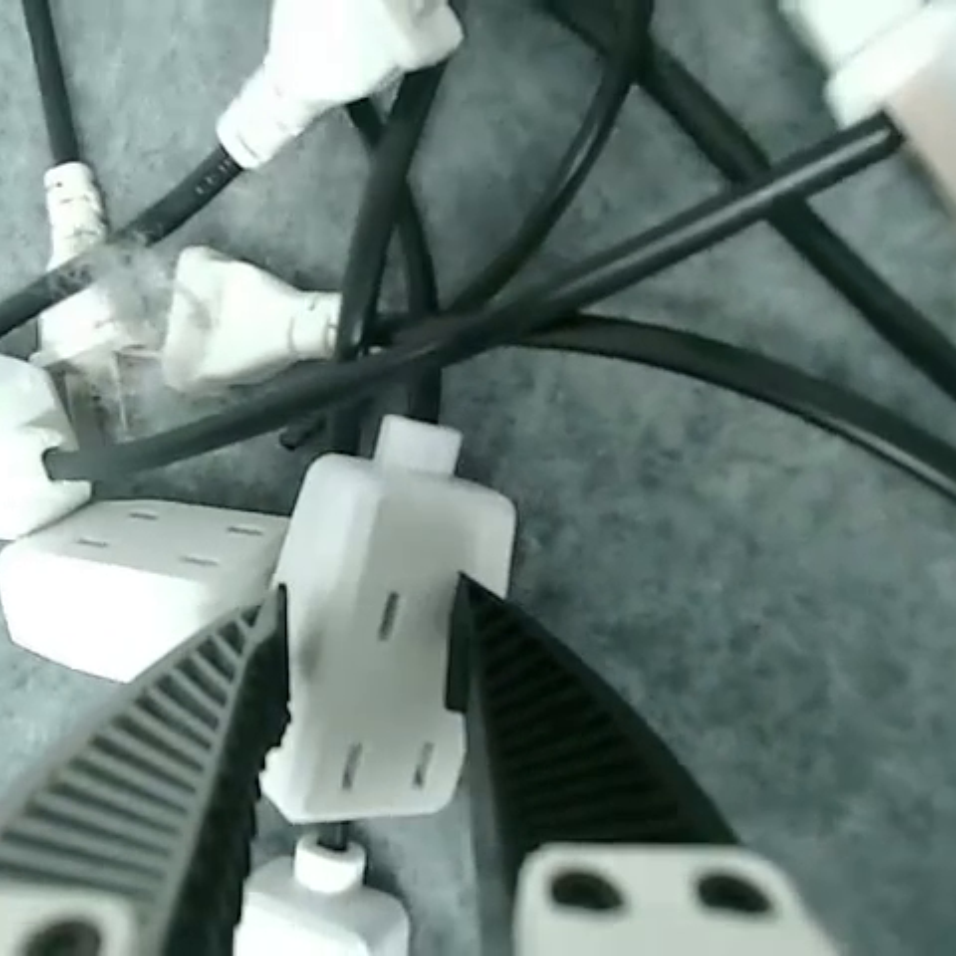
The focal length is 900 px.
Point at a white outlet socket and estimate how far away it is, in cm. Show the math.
Location: (373, 638)
Endpoints: (332, 820), (430, 426)
Size in the image = sqrt((430 - 332)^2 + (820 - 426)^2) = 406 px
Physical size ≈ 5.5 cm
Depth = focal length * physical size / size in the image = 900 * 5.5 / 406 = 12.2 cm
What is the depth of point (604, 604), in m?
0.130
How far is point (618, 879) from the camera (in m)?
0.073
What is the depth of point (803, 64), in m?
0.113
